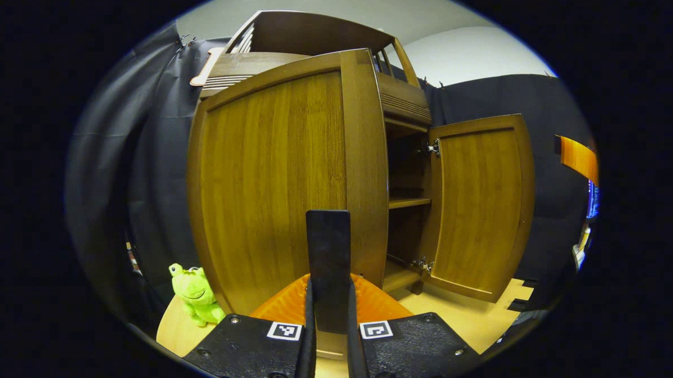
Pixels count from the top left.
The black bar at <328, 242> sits 0.108 m from the camera.
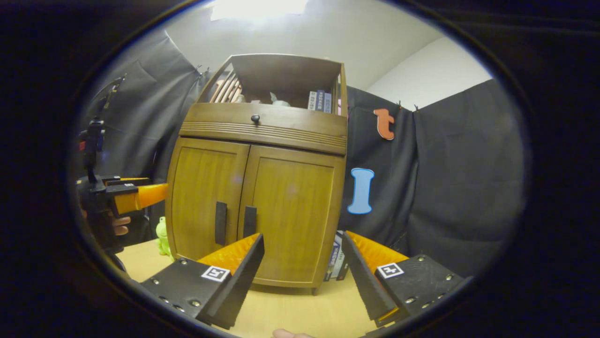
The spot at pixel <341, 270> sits 0.533 m from the camera.
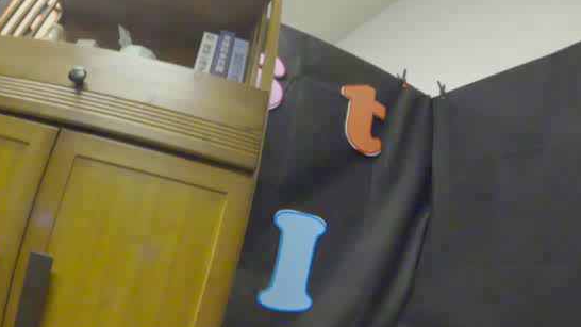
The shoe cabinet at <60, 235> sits 0.337 m from the camera.
